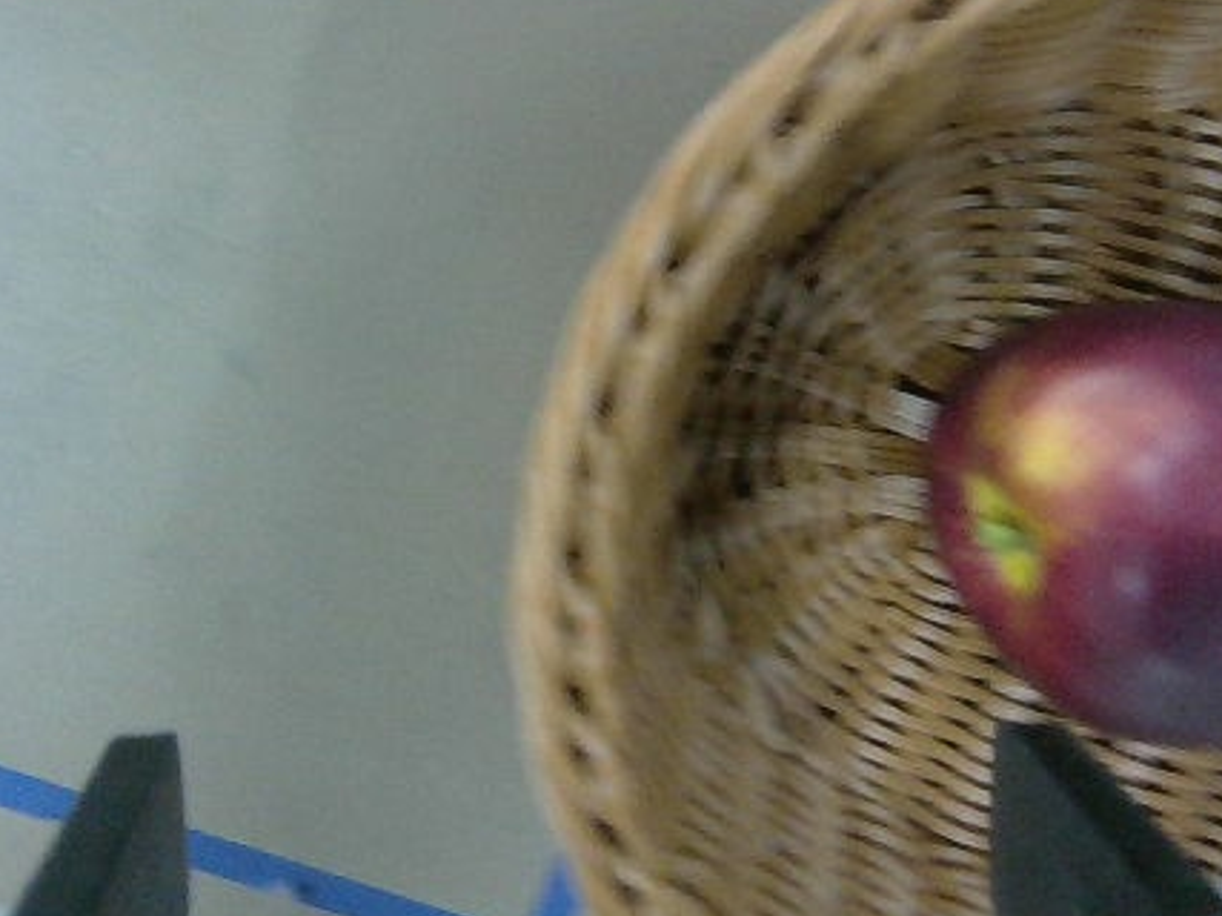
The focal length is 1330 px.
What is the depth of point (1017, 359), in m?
0.24
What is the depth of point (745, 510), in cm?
27.4
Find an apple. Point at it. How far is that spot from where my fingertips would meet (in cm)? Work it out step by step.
Where the fingertips would meet: pixel (578, 759), depth ≈ 16.0 cm
Apple: pixel (1157, 479), depth ≈ 21.0 cm
Ahead = object depth - fingertip depth = 21.0 - 16.0 = 5.0 cm
Right of the fingertips ≈ 9.5 cm
Down from the fingertips ≈ -2.6 cm
Total distance = √(ahead² + right² + down²) = √(5.0² + 9.5² + (-2.6)²) = 11.0 cm
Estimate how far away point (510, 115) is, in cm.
27.0
